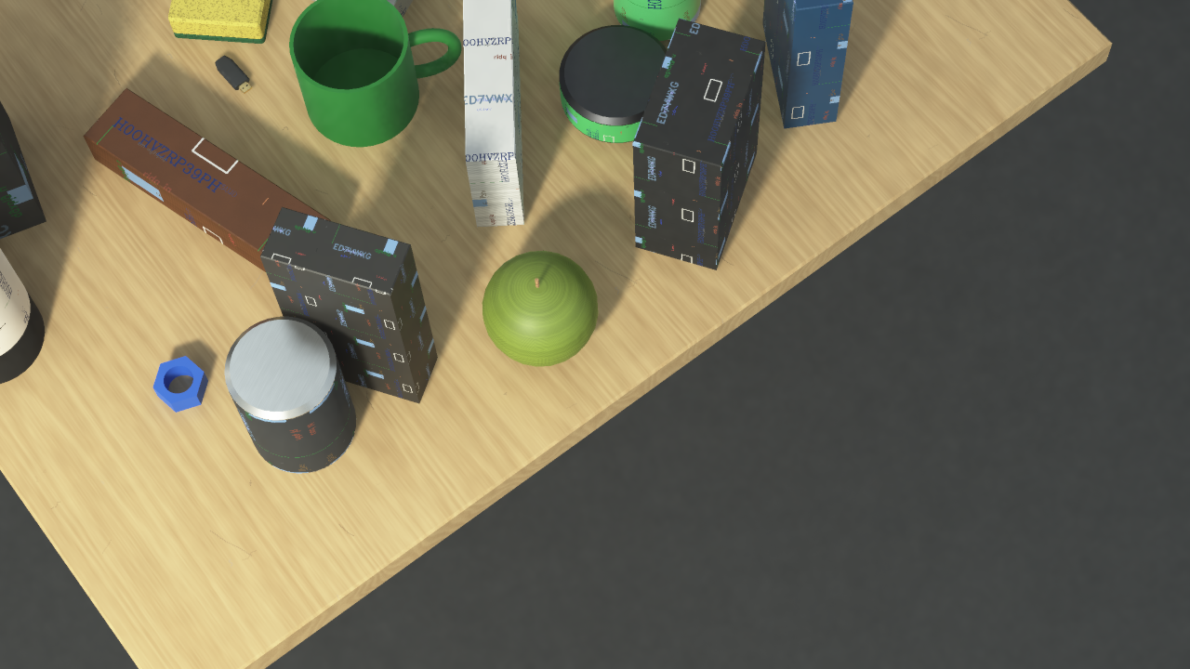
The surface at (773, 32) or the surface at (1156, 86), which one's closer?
The surface at (773, 32).
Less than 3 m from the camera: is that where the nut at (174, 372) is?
Yes.
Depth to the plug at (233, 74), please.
~1.66 m.
